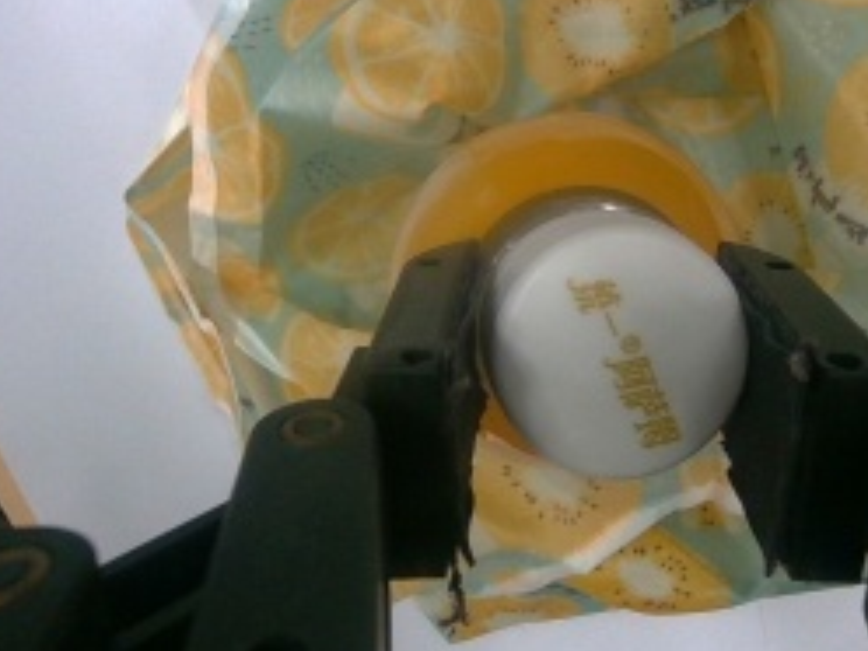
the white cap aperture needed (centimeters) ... 3
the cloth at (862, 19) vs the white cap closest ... white cap
